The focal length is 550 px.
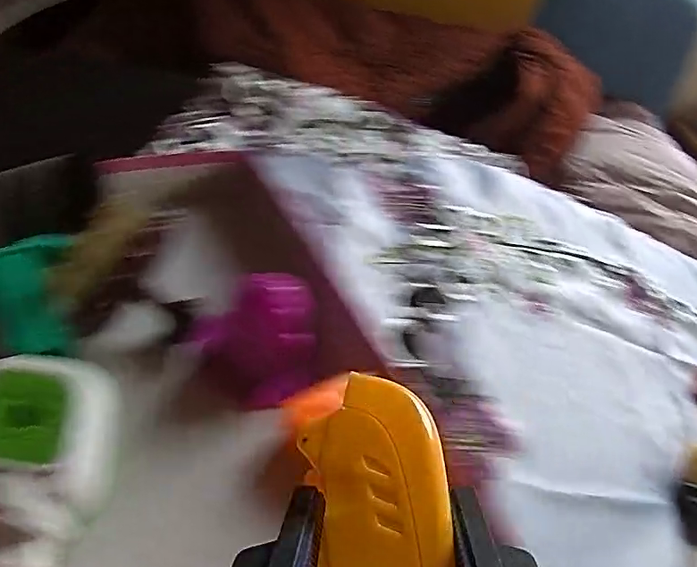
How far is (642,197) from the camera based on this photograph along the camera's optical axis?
2.231ft

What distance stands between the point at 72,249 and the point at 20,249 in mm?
28

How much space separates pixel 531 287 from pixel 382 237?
110mm

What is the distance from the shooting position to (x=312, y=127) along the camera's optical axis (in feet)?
1.408

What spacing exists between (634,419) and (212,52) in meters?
0.614

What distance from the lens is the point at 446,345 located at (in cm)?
29.8

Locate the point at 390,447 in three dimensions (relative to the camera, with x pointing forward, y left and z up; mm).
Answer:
(106, -8, -33)

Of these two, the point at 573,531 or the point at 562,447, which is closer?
the point at 573,531

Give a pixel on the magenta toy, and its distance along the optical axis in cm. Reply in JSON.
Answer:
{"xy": [266, 331], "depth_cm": 21.9}

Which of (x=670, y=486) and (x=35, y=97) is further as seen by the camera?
(x=35, y=97)

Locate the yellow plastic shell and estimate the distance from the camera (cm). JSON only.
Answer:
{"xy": [382, 535], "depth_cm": 9.6}

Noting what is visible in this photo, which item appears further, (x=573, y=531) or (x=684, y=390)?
(x=684, y=390)

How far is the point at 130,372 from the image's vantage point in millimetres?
221

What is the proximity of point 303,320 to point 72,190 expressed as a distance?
127 millimetres

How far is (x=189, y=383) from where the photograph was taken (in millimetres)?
226

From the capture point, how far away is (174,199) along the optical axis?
31.1cm

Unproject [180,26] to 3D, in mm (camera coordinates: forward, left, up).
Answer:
(677, 233, 359)

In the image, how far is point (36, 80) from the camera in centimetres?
39.5

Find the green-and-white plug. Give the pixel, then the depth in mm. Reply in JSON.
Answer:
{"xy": [37, 437], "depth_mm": 145}

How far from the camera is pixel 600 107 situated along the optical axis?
0.946m
